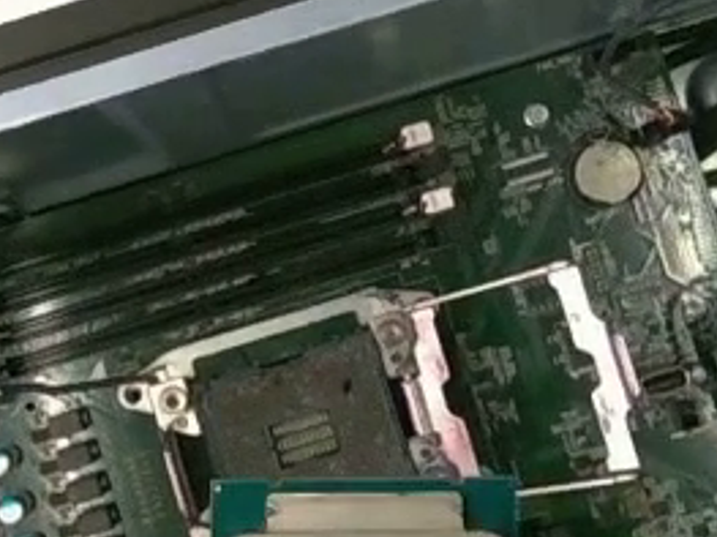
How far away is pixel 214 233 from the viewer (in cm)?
33.6

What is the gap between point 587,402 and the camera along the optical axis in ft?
1.114

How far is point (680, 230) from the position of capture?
1.123 ft

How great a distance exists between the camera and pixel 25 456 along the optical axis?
333 mm

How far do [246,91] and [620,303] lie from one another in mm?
142

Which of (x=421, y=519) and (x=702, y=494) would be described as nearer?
(x=421, y=519)

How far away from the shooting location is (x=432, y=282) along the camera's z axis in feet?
1.112

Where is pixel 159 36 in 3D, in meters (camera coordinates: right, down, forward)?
(-0.036, -0.041, 0.190)

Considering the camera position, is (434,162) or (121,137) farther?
(434,162)

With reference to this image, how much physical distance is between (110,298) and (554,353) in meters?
0.139

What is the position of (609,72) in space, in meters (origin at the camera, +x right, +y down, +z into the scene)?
(0.078, -0.061, 0.338)

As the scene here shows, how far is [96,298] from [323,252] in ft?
0.236

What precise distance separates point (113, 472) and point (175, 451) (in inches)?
0.83

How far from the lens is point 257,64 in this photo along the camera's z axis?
24.4 centimetres

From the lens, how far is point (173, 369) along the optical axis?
1.094ft

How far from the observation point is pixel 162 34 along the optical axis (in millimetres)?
190

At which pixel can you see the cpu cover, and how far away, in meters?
[434,382], 0.327 meters
